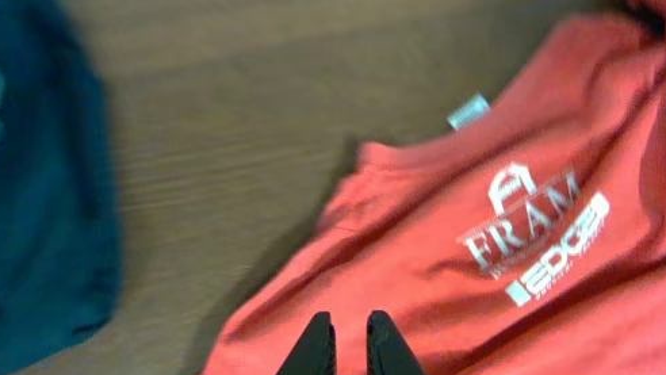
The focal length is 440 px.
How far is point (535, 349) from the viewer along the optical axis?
0.935ft

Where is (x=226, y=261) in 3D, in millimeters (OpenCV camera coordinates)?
(-73, 51, 307)

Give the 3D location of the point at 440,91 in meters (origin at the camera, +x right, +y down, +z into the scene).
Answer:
(0.082, -0.074, 0.331)

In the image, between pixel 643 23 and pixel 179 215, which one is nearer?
pixel 179 215

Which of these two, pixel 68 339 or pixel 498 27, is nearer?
pixel 68 339

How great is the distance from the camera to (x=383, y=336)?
8.0 centimetres

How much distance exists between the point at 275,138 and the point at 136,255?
0.408 feet

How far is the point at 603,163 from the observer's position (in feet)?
0.99

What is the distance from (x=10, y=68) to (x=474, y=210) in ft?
1.03

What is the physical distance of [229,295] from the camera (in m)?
0.30

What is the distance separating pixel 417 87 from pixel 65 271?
26.4cm

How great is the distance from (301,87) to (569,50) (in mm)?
213

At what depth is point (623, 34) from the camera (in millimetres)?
339

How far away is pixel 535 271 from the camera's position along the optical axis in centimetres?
28.9

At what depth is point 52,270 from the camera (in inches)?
10.50

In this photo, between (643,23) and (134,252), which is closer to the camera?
(134,252)

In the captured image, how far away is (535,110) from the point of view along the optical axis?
0.32m

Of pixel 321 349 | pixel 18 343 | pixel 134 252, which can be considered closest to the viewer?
pixel 321 349

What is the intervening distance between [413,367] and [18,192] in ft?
0.94

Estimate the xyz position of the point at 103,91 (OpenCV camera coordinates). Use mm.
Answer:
(-164, -69, 320)

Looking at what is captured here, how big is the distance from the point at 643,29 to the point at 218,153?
0.35 metres

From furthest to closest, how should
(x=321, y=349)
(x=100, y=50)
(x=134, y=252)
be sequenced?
(x=100, y=50) > (x=134, y=252) > (x=321, y=349)

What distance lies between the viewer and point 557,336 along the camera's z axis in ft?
0.94
